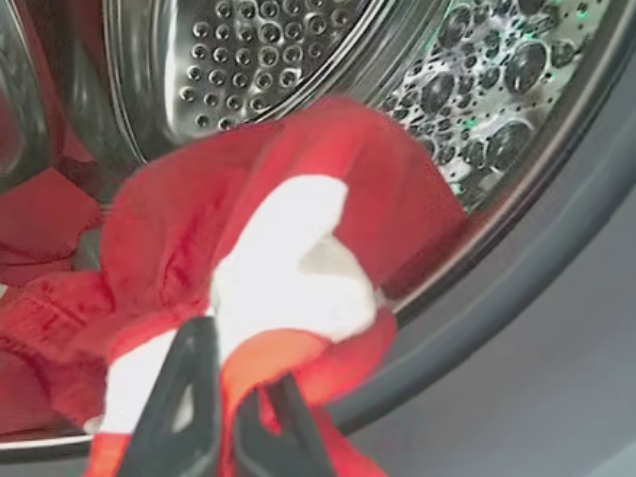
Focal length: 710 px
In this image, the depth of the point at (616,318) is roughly 5.5 inches.
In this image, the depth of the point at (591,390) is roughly 5.5 inches.
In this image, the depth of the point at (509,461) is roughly 5.7 inches.
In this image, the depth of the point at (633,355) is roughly 5.3 inches.
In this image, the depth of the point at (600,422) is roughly 5.3 inches.
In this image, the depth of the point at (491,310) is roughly 6.5 inches.
